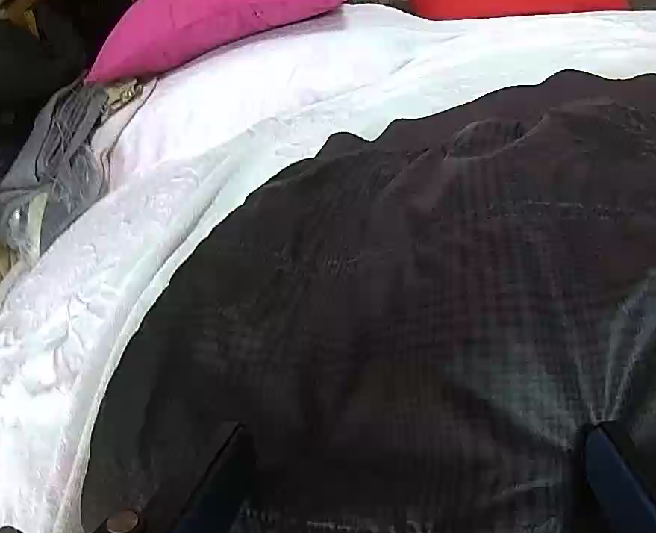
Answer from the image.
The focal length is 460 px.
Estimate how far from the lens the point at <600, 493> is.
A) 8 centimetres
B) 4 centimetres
A

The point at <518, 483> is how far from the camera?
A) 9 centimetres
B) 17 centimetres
A

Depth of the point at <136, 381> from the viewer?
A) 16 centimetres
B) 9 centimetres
A

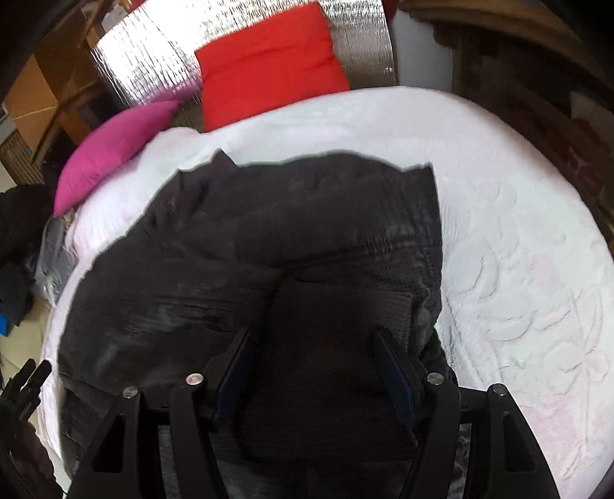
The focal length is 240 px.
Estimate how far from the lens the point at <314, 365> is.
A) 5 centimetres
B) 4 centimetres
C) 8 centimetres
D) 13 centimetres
D

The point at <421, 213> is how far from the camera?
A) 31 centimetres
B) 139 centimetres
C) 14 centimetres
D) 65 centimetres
C

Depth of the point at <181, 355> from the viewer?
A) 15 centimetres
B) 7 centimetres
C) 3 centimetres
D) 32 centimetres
A

